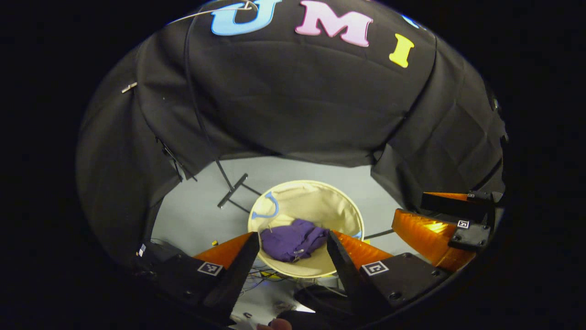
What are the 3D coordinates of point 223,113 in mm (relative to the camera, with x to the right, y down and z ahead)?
(-365, -323, 661)

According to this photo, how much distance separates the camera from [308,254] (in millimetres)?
530

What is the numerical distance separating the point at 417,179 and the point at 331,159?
0.69 metres

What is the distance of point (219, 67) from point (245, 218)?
100.5cm

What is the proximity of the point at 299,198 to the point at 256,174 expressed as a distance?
1.814 ft

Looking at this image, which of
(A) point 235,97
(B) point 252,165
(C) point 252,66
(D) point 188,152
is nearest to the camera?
(C) point 252,66

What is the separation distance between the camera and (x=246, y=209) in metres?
0.93

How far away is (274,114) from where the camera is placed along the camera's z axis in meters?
0.69

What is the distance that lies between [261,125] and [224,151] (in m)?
0.35

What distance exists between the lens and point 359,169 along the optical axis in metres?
1.13

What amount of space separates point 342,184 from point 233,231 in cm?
84.6

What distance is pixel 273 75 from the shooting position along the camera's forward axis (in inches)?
19.70

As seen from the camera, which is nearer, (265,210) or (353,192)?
(265,210)

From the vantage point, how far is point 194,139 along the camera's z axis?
77.0 cm

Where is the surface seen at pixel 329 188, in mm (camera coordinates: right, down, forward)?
(127, 80, 487)

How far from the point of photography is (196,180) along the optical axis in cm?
96.7

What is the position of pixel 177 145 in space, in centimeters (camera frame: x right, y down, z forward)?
(-78.3, -17.7, 75.9)

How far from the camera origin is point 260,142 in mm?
858

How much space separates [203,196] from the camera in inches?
36.11

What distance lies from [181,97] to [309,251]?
1.06 m

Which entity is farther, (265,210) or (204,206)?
(204,206)

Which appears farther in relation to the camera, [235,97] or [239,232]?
[239,232]

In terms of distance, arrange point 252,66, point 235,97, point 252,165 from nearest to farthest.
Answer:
1. point 252,66
2. point 235,97
3. point 252,165
